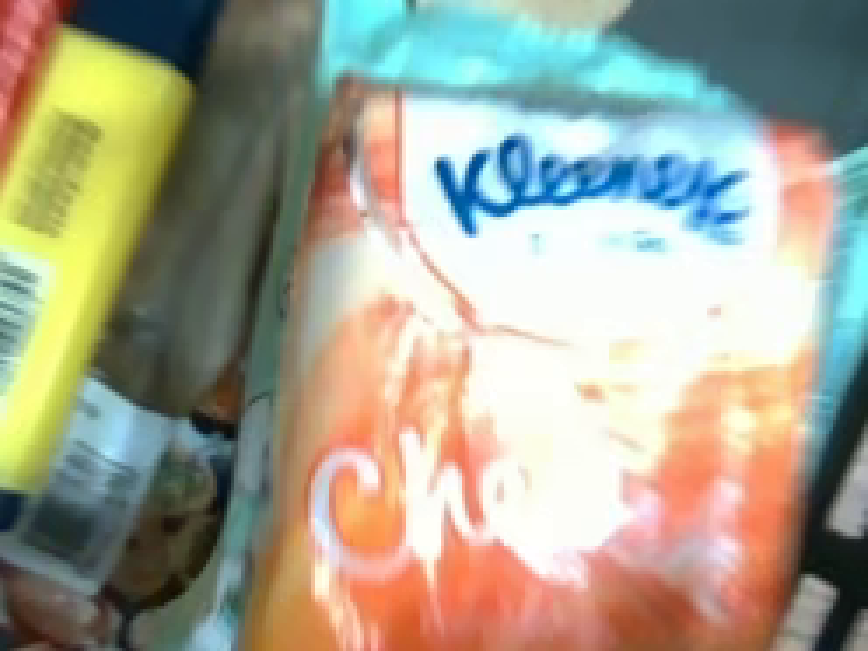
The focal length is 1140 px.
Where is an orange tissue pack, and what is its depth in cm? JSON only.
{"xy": [551, 344], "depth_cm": 10.7}
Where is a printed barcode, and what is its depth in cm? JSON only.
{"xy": [8, 299], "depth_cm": 18.9}
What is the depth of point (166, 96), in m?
0.191
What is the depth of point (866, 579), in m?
0.210
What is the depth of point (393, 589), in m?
0.108
